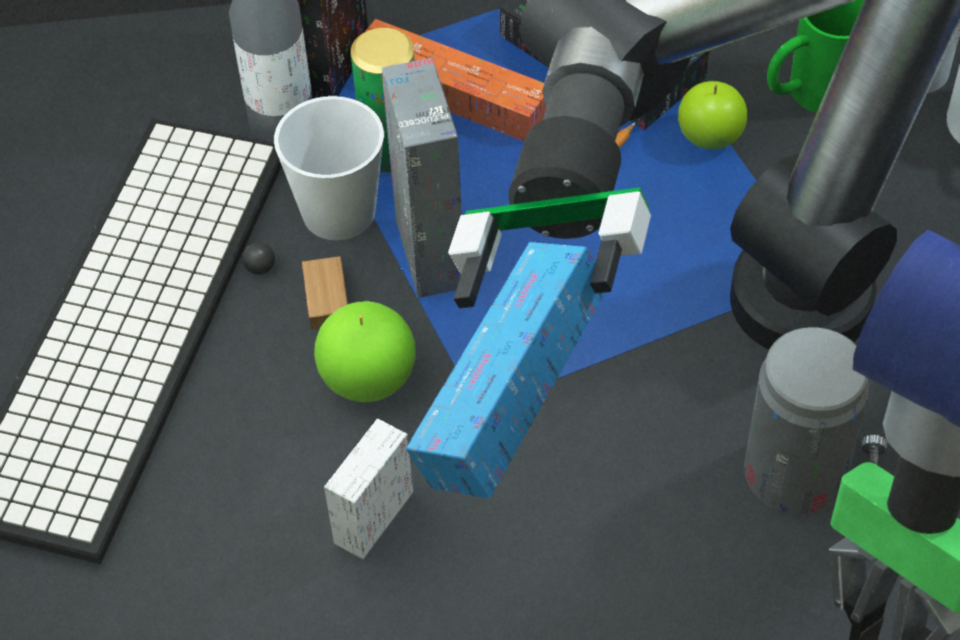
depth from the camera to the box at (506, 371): 3.8 ft
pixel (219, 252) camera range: 5.2 ft
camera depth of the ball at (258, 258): 5.1 ft
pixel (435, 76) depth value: 4.8 ft
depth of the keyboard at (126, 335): 5.0 ft
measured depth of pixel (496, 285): 5.2 ft
